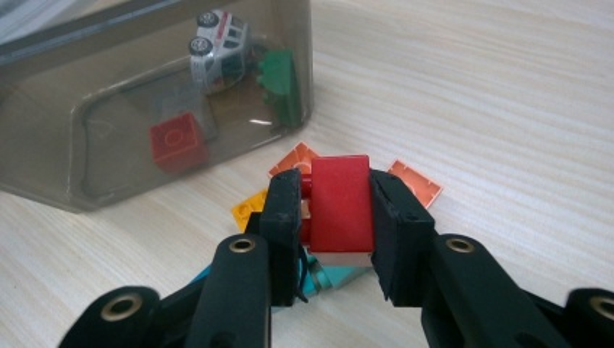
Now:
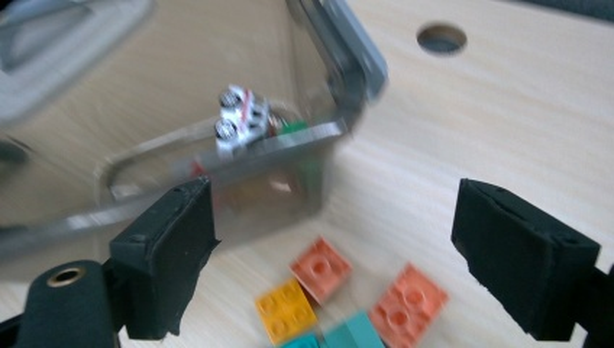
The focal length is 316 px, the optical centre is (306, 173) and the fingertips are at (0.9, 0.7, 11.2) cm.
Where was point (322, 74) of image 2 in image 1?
out of view
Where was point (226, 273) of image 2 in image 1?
[203, 193]
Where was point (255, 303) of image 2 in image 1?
[232, 213]
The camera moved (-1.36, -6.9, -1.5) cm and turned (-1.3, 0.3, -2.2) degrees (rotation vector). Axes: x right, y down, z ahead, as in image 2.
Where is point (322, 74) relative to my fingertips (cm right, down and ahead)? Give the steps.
In image 1: out of view, so can't triangulate
Estimated depth ≈ 17.7 cm
Right of the camera = (x - centre x) × depth / focal length = (322 - 306) × 17.7 / 316 = 0.9 cm
Down from the camera = (y - centre y) × depth / focal length = (74 - 173) × 17.7 / 316 = -5.5 cm
Offset = (right, down, depth) - fingertips = (0.9, -5.5, 17.7) - (0.9, 0.7, 11.2) = (0.0, -6.2, 6.5) cm
Would closing now pinch that exact spot? no
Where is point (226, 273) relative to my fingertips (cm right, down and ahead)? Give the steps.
In image 1: (203, 193)
Lens distortion: small
Without the rotation = (203, 193) rotated by (1.3, -0.3, 2.2) degrees = (201, 182)
Parallax in y = 182 - 273 = -91 px
Pixels from centre = 182 - 173 = 9 px
Depth = (focal length × move down - pixels from centre × move ahead) / parallax = (316 × (-6.9) - 9 × (-1.5)) / (-91) = (-2180.4 - (-13.5)) / (-91) = -2166.9 / (-91) = 23.8 cm
Right of the camera = (x - centre x) × depth / focal length = (226 - 306) × 23.8 / 316 = -6.0 cm
Down from the camera = (y - centre y) × depth / focal length = (273 - 173) × 23.8 / 316 = 7.5 cm
Offset = (right, down, depth) - fingertips = (-6.0, 7.5, 23.8) - (0.9, 0.7, 11.2) = (-6.9, 6.8, 12.6) cm
Would closing now pinch that exact spot? no
